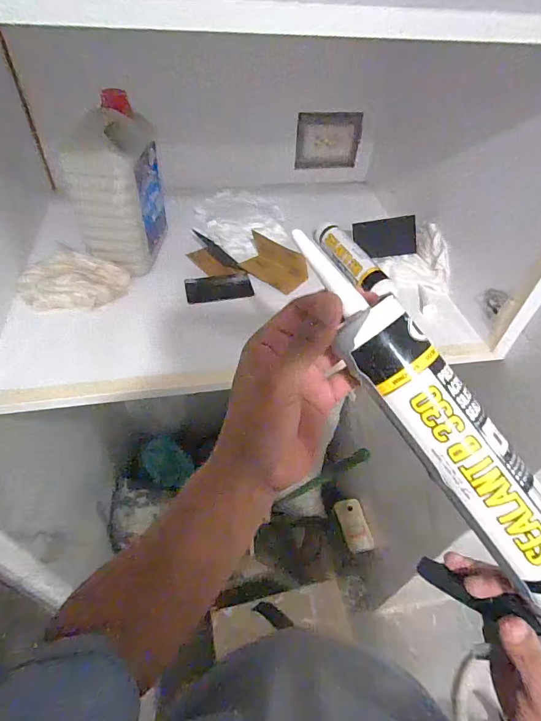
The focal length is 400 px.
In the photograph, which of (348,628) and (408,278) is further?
(348,628)

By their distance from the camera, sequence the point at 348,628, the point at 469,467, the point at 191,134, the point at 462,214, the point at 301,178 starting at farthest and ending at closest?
the point at 348,628
the point at 301,178
the point at 191,134
the point at 462,214
the point at 469,467

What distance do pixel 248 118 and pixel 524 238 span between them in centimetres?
64.8

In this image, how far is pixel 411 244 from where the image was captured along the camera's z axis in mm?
765

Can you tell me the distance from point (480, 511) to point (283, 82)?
37.16 inches

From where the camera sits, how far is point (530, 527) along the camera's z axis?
0.24m

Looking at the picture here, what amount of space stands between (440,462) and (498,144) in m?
0.56

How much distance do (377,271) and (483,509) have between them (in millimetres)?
511

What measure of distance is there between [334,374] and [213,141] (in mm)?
808

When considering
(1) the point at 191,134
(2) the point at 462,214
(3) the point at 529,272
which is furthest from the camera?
(1) the point at 191,134

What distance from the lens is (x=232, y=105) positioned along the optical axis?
2.907ft

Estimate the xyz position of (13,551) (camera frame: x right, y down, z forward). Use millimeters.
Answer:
(-427, 318, 671)

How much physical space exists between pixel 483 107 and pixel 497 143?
0.207 feet

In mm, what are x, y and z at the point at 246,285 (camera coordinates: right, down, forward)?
(-43, -135, 725)

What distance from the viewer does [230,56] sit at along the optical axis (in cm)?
82.8

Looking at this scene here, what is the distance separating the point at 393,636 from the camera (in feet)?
4.26

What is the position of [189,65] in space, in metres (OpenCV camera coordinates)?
(-0.162, -0.594, 0.811)

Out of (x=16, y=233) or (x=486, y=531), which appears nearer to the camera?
(x=486, y=531)

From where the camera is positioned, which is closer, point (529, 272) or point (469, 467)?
point (469, 467)

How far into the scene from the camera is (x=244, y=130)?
922 mm

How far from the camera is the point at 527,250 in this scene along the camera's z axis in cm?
56.9

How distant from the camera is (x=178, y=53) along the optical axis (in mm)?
791

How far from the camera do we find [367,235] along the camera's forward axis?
780 millimetres
